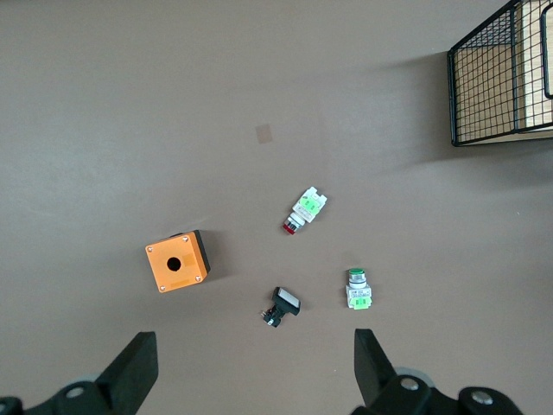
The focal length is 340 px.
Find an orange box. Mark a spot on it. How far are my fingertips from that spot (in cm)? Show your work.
Where the fingertips would meet: at (258, 337), depth ≈ 16.4 cm
Orange box: at (177, 258), depth ≈ 52.0 cm
Forward = object depth - fingertip depth = 52.0 - 16.4 = 35.6 cm
Right of the fingertips ≈ -14.8 cm
Down from the fingertips ≈ 1.2 cm
Distance = √(forward² + right² + down²) = √(35.6² + (-14.8)² + 1.2²) = 38.6 cm
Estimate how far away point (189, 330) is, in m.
0.588
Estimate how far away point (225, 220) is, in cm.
57.0
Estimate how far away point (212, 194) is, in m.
0.566
